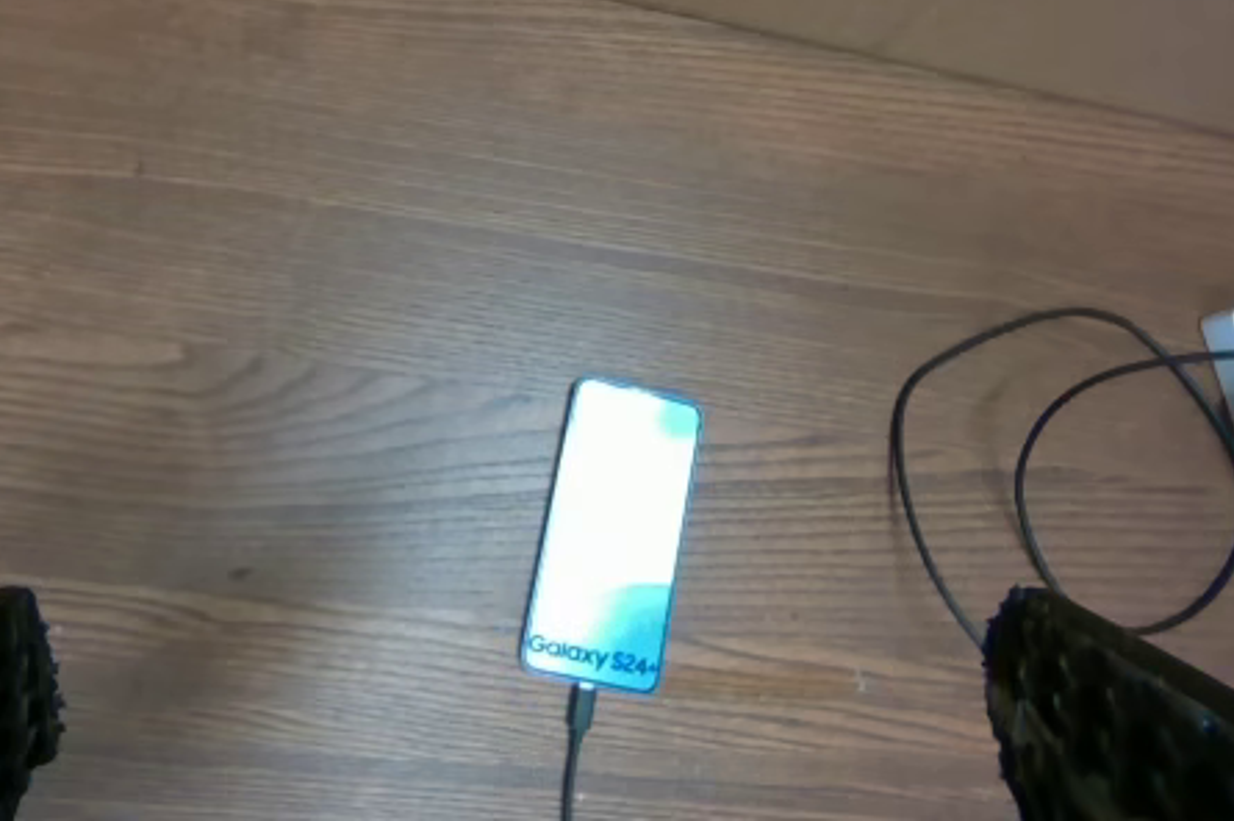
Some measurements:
With the gripper opened to 10 cm, will the phone fit between the fingers? yes
Need to know how long the phone is before moving on. 15.7 cm
What is the depth value of the phone? 49.1 cm
